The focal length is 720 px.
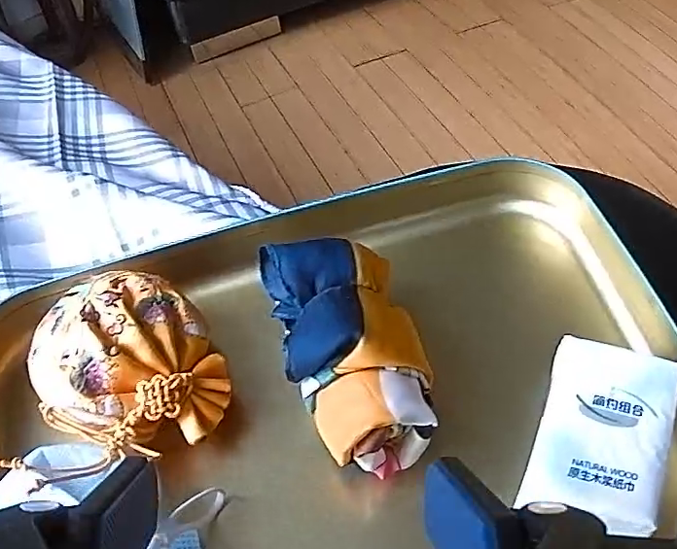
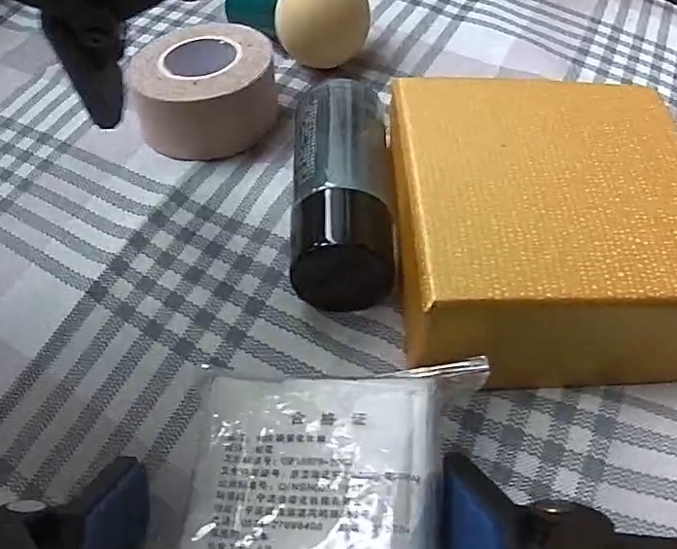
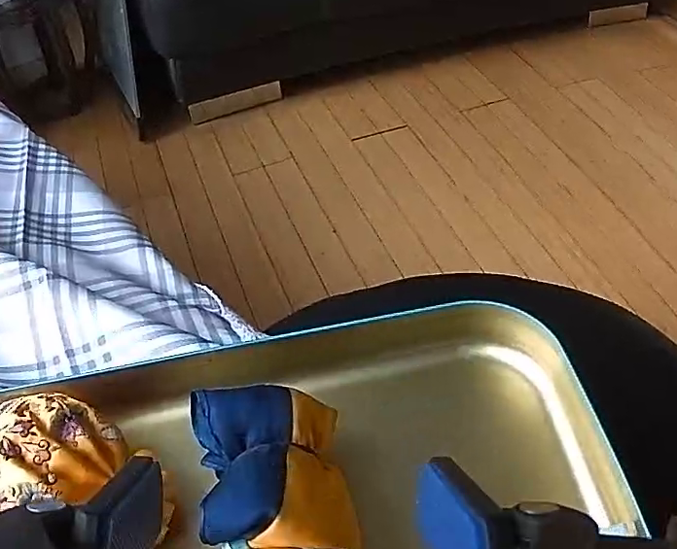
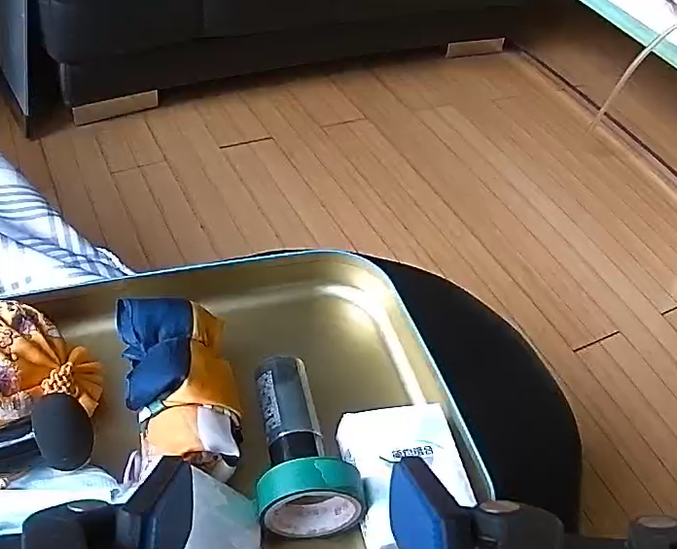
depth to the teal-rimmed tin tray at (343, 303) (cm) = 43.8
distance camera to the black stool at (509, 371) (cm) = 53.0
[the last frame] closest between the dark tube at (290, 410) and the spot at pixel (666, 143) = dark tube at (290, 410)
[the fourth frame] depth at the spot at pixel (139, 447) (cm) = 34.4
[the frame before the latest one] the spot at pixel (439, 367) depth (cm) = 32.8
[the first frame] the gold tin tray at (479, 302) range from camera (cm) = 33.1
